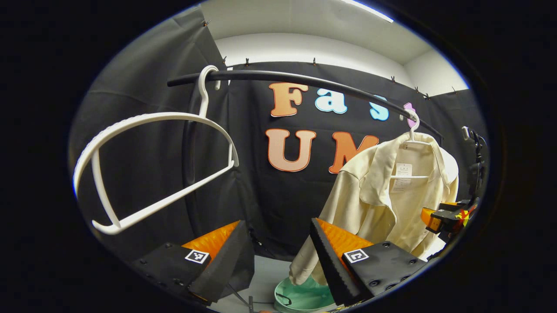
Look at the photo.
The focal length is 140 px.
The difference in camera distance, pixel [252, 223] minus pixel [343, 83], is 20 cm.
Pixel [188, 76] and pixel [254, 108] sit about 89 cm from each other.
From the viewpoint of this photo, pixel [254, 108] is 98 cm away.
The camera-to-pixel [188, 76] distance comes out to 14 cm.
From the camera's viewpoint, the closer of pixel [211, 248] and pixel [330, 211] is pixel [211, 248].
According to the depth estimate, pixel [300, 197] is 97 cm from the camera.
